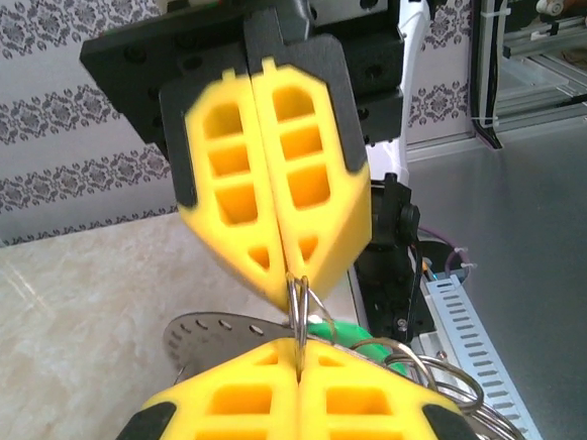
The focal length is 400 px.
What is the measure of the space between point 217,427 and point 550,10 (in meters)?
1.326

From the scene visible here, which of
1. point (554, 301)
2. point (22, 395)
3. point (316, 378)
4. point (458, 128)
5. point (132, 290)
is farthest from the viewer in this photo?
point (458, 128)

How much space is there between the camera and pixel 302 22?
11.0 cm

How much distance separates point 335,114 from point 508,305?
42.3 centimetres

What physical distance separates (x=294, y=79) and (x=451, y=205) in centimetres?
53.8

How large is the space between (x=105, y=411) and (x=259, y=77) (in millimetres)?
463

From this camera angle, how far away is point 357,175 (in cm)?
10.0

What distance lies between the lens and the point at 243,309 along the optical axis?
0.517 meters

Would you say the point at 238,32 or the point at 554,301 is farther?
the point at 554,301

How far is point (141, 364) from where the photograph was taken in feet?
1.576

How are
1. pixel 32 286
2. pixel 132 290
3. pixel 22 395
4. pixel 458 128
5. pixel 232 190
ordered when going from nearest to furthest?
1. pixel 232 190
2. pixel 22 395
3. pixel 132 290
4. pixel 32 286
5. pixel 458 128

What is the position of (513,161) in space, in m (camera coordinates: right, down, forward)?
(0.359, -0.095, 0.640)

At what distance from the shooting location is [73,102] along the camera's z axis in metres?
0.681

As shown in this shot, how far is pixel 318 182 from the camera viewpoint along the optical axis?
0.104 metres

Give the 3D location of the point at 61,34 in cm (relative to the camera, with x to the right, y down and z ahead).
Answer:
(-36.4, -29.0, 61.5)

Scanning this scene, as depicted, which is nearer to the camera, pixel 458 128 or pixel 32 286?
pixel 32 286

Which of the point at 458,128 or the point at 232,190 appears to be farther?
the point at 458,128

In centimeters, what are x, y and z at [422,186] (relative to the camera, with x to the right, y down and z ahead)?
(20.9, -5.5, 64.1)

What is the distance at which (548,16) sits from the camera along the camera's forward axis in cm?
105.1

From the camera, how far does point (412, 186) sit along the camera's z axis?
648mm

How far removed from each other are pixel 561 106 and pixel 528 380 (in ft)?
1.979

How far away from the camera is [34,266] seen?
0.693 m

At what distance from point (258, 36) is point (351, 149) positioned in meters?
0.043
